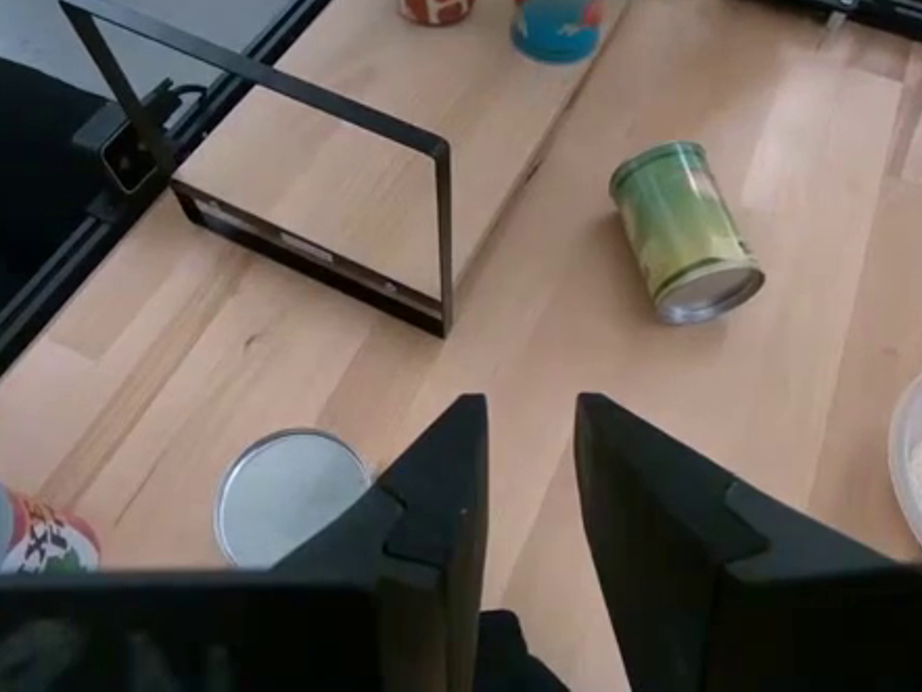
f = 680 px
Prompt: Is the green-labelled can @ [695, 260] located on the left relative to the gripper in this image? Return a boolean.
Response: False

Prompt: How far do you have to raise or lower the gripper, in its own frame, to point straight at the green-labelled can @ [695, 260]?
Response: It's 53 millimeters down in the gripper's frame.

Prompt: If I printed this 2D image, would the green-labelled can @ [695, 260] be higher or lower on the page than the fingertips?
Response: In the 2D image, the green-labelled can @ [695, 260] appears higher than the fingertips.

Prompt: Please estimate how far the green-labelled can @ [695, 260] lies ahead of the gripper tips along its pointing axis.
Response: That'd be 284 millimeters.

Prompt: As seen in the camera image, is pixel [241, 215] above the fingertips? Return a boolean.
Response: True.

